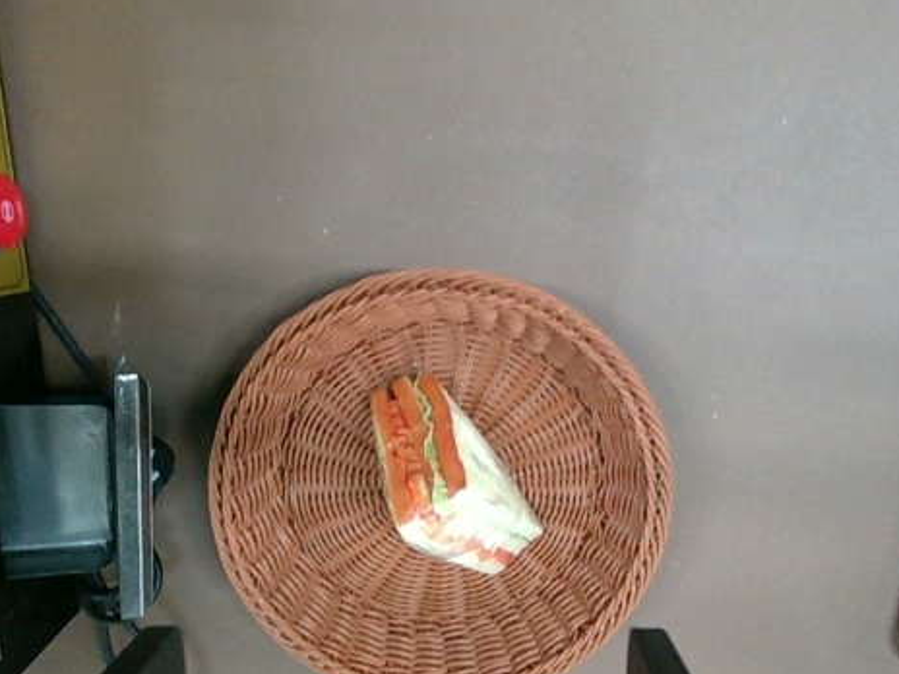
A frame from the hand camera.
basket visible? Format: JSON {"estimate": true}
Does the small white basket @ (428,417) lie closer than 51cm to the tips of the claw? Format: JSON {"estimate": null}
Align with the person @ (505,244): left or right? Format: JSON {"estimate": null}
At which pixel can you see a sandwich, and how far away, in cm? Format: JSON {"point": [446, 475], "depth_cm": 41}
